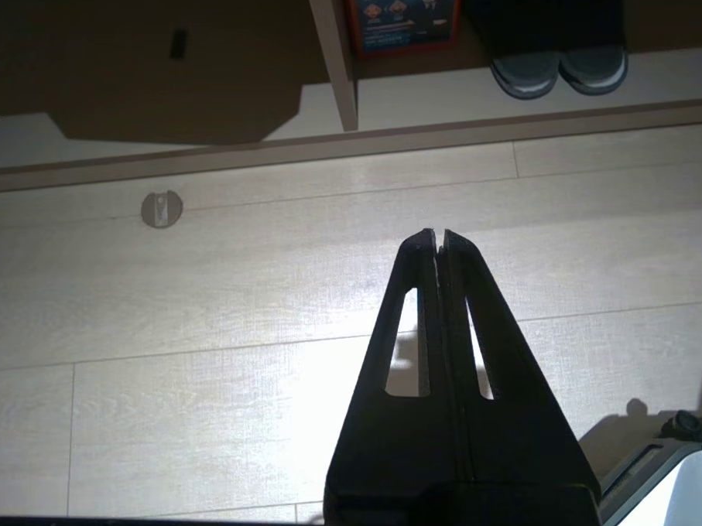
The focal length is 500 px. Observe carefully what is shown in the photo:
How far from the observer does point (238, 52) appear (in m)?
0.687

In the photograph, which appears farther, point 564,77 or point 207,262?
point 207,262

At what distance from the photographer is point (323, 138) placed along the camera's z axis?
66.3 cm

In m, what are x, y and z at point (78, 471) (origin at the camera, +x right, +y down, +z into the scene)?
(-0.349, 0.269, 0.676)

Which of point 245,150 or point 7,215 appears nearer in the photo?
point 245,150

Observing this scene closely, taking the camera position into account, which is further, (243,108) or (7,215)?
(7,215)

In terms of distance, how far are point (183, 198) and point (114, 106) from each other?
0.471 feet

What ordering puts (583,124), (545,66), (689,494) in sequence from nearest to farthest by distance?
(689,494) < (545,66) < (583,124)

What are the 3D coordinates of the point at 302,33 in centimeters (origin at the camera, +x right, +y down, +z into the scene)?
(-6.3, -30.5, 68.3)

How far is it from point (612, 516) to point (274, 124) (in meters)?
0.562

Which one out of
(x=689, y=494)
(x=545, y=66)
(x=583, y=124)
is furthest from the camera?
(x=583, y=124)

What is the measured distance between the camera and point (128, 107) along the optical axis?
690mm

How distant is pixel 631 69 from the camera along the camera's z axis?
62.3 centimetres

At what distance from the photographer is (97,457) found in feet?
2.217

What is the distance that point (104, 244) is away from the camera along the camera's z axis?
2.408 feet

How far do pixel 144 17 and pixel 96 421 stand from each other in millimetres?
544

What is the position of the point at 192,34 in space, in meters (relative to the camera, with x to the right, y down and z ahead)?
(-0.210, -0.306, 0.699)

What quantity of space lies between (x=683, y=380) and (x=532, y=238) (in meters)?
0.261

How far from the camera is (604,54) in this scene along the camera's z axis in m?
0.601

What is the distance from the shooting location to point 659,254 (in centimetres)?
64.2

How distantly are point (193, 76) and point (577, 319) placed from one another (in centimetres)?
59.6

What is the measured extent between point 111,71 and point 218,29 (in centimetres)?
15.3

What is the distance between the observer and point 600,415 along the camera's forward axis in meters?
0.605
